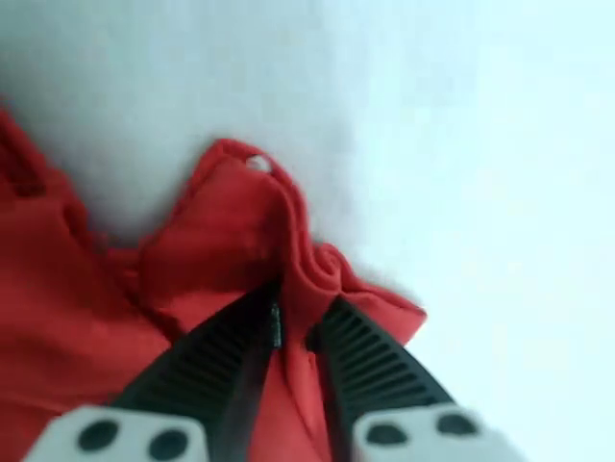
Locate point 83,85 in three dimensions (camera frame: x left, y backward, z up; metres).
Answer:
(0.061, -0.113, 0.038)

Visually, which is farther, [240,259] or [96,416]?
[240,259]

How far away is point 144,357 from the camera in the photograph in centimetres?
13.4

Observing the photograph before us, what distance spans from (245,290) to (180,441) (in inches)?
2.39

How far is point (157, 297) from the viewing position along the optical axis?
128 mm

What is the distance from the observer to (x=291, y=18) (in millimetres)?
104

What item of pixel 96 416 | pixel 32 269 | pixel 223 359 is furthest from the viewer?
pixel 32 269

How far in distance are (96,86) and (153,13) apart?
2.5 cm

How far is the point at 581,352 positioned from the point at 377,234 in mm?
85

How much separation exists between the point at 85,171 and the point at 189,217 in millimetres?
35

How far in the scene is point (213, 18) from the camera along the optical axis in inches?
4.08

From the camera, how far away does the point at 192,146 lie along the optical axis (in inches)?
4.70

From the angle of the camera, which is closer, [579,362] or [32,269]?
[32,269]

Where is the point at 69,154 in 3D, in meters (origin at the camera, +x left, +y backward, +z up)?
(0.070, -0.122, 0.022)

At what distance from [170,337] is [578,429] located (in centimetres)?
15.8

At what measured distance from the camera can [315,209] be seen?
129mm

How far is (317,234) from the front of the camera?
0.133m

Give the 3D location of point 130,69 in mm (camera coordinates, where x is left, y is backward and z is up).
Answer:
(48, -110, 41)

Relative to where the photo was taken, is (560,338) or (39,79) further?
(560,338)

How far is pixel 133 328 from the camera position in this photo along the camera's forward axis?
13.2 cm

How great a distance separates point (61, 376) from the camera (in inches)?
5.14

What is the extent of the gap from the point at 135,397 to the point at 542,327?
127 mm

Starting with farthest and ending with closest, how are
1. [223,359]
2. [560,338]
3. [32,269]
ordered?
[560,338] > [32,269] > [223,359]
